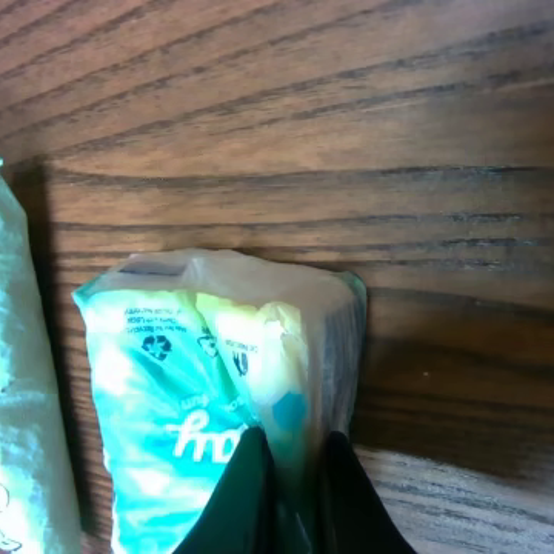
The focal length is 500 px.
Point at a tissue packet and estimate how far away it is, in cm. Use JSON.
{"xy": [226, 331], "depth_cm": 8.3}
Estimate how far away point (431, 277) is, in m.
0.087
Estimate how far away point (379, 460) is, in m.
0.102
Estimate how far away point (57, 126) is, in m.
0.119
